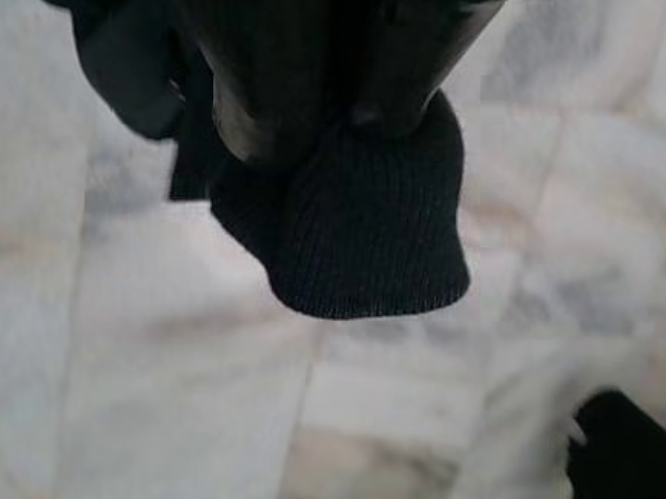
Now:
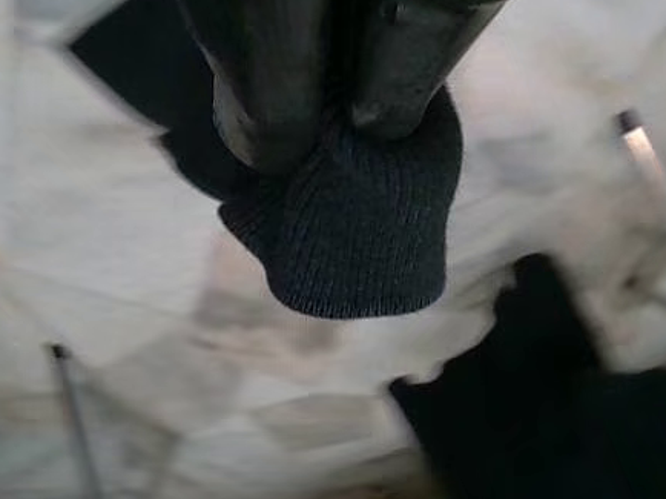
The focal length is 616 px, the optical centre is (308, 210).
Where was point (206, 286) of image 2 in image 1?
[280, 498]
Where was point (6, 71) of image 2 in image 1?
[70, 273]
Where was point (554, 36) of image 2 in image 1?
[614, 170]
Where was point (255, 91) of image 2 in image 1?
on the gripper
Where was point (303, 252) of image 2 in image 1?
on the gripper
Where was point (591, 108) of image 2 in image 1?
[656, 238]
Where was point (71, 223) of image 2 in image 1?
[132, 440]
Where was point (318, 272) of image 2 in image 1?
on the gripper
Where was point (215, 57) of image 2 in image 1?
on the gripper
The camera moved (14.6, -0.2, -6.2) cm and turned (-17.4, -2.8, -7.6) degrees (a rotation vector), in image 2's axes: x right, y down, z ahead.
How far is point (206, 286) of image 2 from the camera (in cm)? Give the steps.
In image 1: (280, 498)
Lens distortion: small
Corrected for the turn = (280, 498) rotated by (17.4, 2.8, 7.6) degrees = (289, 289)
Disparity in x = 289 - 206 = 83 px
Pixels from centre = 289 - 308 = -19 px
Depth = (focal length * move right - pixels from centre * move ahead) / disparity = (616 * 14.6 - (-19) * (-6.2)) / 83 = (8993.6 - 117.8) / 83 = 8875.8 / 83 = 106.9 cm
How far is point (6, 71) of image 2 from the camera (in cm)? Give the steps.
In image 1: (70, 273)
Lens distortion: small
Corrected for the turn = (70, 273) rotated by (17.4, 2.8, 7.6) degrees = (105, 54)
Disparity in x = 105 - 6 = 99 px
Pixels from centre = 105 - 308 = -203 px
Depth = (focal length * move right - pixels from centre * move ahead) / disparity = (616 * 14.6 - (-203) * (-6.2)) / 99 = (8993.6 - 1258.6) / 99 = 7735 / 99 = 78.1 cm
